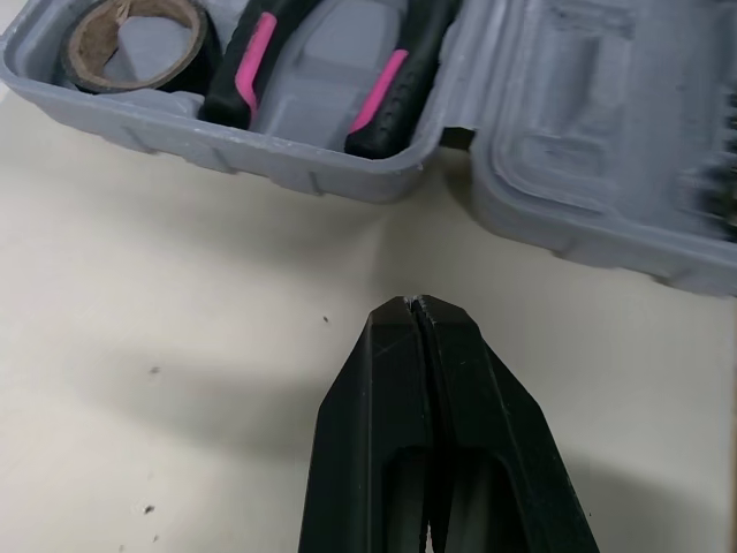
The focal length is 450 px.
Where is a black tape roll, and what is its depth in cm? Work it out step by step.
Pixel: (90, 45)
Edges: (62, 45), (219, 48)
Size in pixels = sqrt((219 - 62)^2 + (48 - 45)^2) = 157 px
Actual size: about 4.4 cm
Depth = focal length * actual size / size in pixels = 450 * 4.4 / 157 = 12.6 cm
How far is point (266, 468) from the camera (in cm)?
9.7
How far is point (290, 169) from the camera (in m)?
0.111
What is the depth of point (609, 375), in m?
0.102
